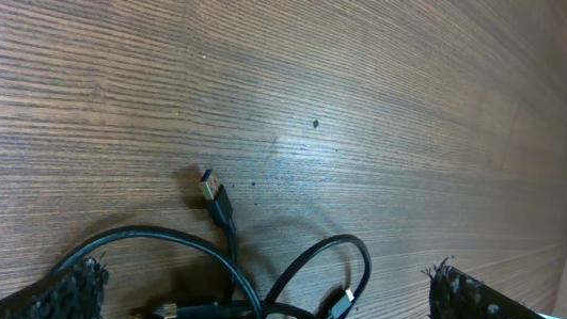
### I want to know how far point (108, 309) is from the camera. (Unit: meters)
0.170 meters

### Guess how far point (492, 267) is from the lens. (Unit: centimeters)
49.6 centimeters

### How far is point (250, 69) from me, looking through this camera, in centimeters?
19.6 centimeters

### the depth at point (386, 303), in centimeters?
33.4 centimeters

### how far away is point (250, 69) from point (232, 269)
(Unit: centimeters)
11.4 centimeters

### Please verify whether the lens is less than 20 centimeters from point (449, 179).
no

